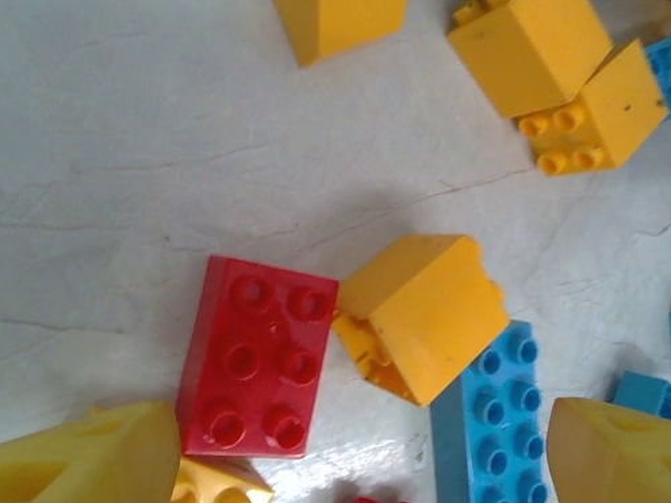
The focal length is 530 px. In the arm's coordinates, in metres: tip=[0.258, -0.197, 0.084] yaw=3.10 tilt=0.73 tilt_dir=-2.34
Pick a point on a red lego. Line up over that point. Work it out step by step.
Red lego: pixel (264, 317)
Spot straight below the gripper: (266, 378)
Gap right in the picture ≈ -0.001 m
Gap up in the picture ≈ 0.016 m
Picture right, in the arm's axes = (cos(yaw), sin(yaw)) = (cos(3.10), sin(3.10)) = (-0.999, 0.042)
Picture up, in the arm's axes = (-sin(yaw), cos(yaw)) = (-0.042, -0.999)
Move = gap right × picture right + gap up × picture up = -0.001 × (-0.999, 0.042) + 0.016 × (-0.042, -0.999) = (0.000, -0.016) m
Target = tip + move = (0.258, -0.197) + (0.000, -0.016) = (0.258, -0.213) m
Distance to move = √(0.000² + (-0.016)²) = 0.016 m
Already lined up (within 0.02 m)? 0.016 < 0.02, so yes
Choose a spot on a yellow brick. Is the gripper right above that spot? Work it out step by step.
Yellow brick: pixel (532, 39)
Spot straight below the gripper: (266, 378)
Gap right in the picture ≈ 0.080 m
Gap up in the picture ≈ 0.097 m
Picture right, in the arm's axes = (cos(yaw), sin(yaw)) = (cos(3.10), sin(3.10)) = (-0.999, 0.042)
Picture up, in the arm's axes = (-sin(yaw), cos(yaw)) = (-0.042, -0.999)
Move = gap right × picture right + gap up × picture up = 0.080 × (-0.999, 0.042) + 0.097 × (-0.042, -0.999) = (-0.084, -0.094) m
Target = tip + move = (0.258, -0.197) + (-0.084, -0.094) = (0.174, -0.291) m
Distance to move = √((-0.084)² + (-0.094)²) = 0.126 m
Lined up (within 0.02 m)? 0.126 ≥ 0.02, so no
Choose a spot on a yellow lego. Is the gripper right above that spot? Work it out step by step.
Yellow lego: pixel (421, 310)
Spot straight below the gripper: (266, 378)
Gap right in the picture ≈ 0.038 m
Gap up in the picture ≈ 0.017 m
Picture right, in the arm's axes = (cos(yaw), sin(yaw)) = (cos(3.10), sin(3.10)) = (-0.999, 0.042)
Picture up, in the arm's axes = (-sin(yaw), cos(yaw)) = (-0.042, -0.999)
Move = gap right × picture right + gap up × picture up = 0.038 × (-0.999, 0.042) + 0.017 × (-0.042, -0.999) = (-0.039, -0.015) m
Target = tip + move = (0.258, -0.197) + (-0.039, -0.015) = (0.219, -0.212) m
Distance to move = √((-0.039)² + (-0.015)²) = 0.042 m
Lined up (within 0.02 m)? 0.042 ≥ 0.02, so no
